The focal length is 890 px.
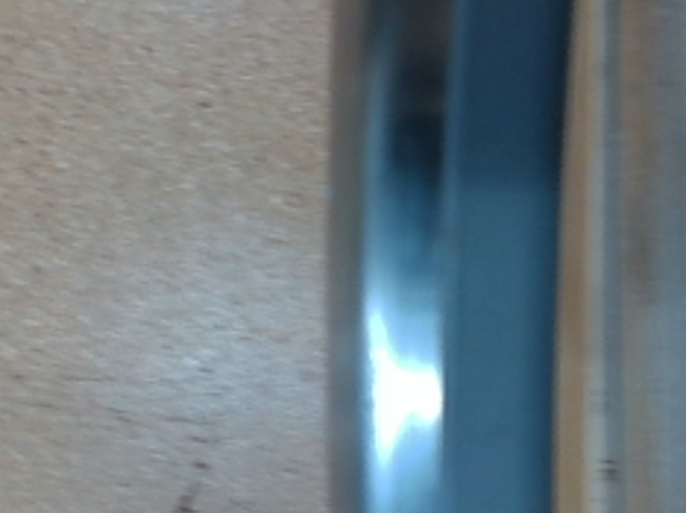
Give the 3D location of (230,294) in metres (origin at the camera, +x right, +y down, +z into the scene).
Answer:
(-0.037, 0.012, 0.292)

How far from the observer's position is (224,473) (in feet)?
0.974

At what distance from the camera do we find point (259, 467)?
297mm

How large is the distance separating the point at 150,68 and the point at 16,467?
0.453ft

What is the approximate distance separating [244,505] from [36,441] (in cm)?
7.2

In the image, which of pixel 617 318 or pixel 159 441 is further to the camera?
pixel 159 441

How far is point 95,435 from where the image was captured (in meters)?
0.295

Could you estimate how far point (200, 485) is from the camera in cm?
29.7

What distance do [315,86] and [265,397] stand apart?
103 mm

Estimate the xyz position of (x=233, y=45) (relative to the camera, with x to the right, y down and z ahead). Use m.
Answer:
(-0.035, -0.067, 0.286)

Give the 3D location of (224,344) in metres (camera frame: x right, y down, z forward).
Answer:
(-0.039, 0.029, 0.294)

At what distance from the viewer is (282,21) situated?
0.285 m

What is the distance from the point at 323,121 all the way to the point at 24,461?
0.149m

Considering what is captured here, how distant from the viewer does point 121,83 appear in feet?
0.940

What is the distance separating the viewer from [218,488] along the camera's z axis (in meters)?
0.297

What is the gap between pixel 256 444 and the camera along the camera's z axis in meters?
0.296

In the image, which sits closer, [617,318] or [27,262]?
[617,318]

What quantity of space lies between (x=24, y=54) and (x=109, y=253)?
69mm

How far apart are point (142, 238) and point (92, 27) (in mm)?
69

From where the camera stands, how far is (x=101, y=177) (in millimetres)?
289
